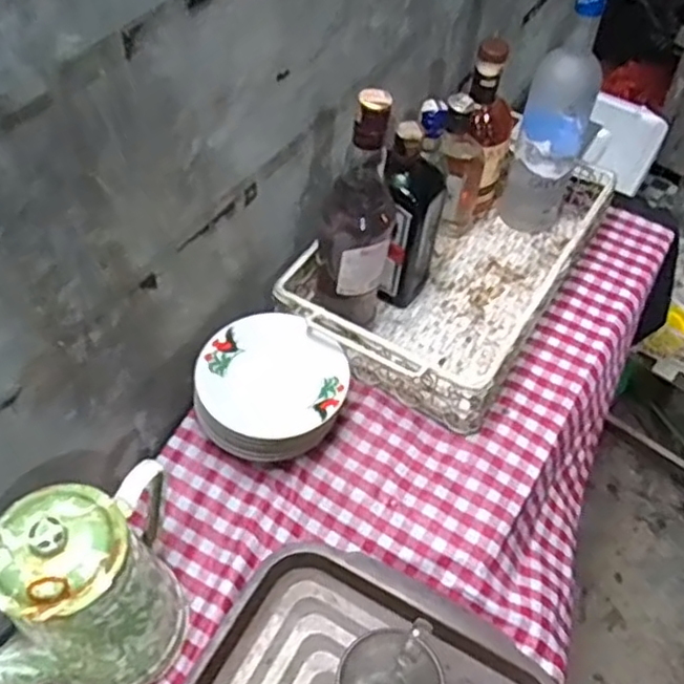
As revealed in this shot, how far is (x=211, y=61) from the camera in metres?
0.528

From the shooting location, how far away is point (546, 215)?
0.883 m

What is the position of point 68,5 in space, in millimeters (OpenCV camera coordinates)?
(-159, -196, 403)

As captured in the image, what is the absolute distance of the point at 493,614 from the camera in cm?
62.7

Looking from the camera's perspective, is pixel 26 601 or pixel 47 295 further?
pixel 47 295

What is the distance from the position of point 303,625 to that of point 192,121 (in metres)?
0.446

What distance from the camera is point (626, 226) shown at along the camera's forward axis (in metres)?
0.899

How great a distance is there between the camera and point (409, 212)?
700mm

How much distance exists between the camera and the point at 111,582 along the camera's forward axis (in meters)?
0.468

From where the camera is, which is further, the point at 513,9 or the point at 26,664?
the point at 513,9

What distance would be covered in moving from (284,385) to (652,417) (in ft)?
3.504

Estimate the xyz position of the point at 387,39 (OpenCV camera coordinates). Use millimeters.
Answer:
(49, -328, 749)

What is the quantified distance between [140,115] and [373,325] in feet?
1.251

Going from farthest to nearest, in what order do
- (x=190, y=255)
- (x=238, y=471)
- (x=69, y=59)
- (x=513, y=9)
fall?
(x=513, y=9) > (x=238, y=471) > (x=190, y=255) > (x=69, y=59)

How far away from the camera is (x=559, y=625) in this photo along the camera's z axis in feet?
2.157

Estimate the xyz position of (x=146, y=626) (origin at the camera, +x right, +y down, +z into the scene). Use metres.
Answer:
(-0.153, 0.223, 0.540)

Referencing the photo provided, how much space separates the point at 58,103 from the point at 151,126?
8.5 cm

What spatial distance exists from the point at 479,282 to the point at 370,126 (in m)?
0.308

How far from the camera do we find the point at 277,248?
2.471 feet

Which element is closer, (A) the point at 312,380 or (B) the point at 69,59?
(B) the point at 69,59

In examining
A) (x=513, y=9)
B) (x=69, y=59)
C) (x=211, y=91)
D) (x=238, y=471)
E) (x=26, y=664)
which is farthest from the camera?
(x=513, y=9)

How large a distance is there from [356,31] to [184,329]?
1.119ft

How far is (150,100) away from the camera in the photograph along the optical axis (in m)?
0.493
